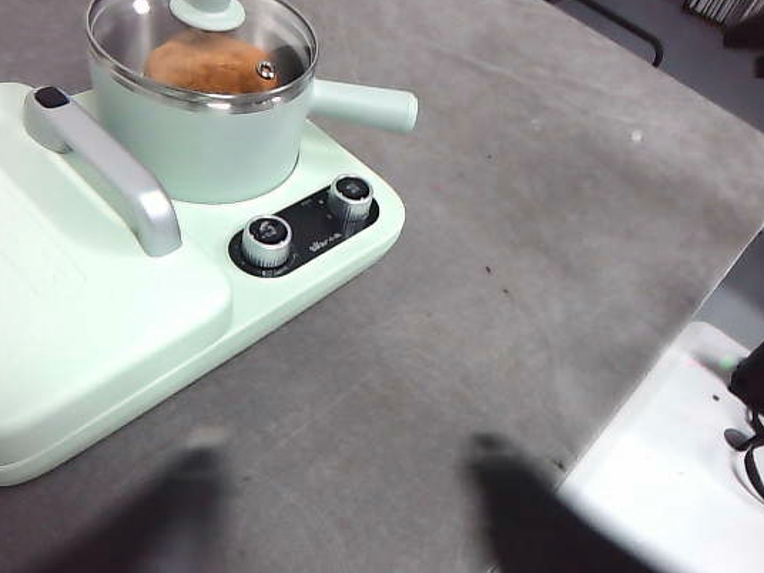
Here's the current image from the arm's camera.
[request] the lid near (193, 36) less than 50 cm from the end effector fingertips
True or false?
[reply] true
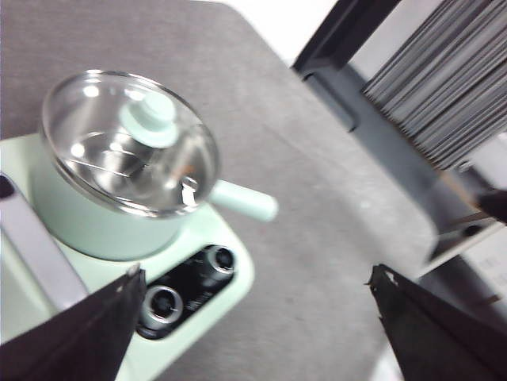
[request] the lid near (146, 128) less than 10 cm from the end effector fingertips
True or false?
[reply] false
